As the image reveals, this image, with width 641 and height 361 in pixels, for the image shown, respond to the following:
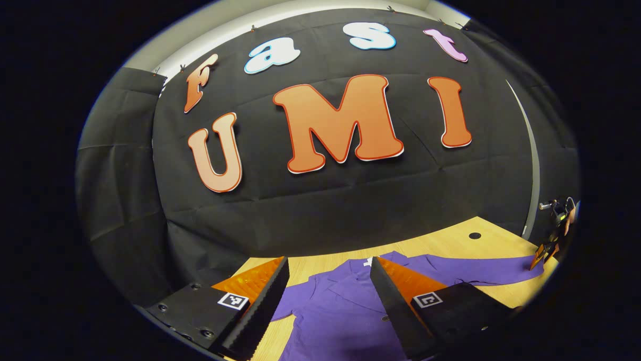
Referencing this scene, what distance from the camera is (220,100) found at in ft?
1.802

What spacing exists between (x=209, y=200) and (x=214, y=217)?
0.330ft

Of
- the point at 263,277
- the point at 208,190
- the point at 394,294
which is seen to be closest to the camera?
the point at 394,294

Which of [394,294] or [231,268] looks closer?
[394,294]

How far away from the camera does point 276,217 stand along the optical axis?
2.115ft

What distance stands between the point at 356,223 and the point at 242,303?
594 millimetres

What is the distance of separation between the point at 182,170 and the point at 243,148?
0.426 m

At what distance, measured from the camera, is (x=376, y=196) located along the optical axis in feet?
1.877

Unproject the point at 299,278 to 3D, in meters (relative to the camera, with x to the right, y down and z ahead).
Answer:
(-0.083, 0.417, 0.534)

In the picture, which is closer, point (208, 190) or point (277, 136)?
point (277, 136)

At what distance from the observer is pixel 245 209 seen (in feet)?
2.143

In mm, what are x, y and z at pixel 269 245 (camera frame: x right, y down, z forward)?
(-239, 340, 704)

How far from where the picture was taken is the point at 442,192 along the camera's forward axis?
531 mm

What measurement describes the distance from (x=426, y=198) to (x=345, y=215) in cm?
31.9

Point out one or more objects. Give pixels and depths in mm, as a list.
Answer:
- purple ribbed garment (338, 314): 294 mm
- wooden table (454, 240): 466 mm

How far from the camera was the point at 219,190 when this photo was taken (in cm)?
63.9

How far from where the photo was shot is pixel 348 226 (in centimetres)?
62.3

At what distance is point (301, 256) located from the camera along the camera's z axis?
0.708m
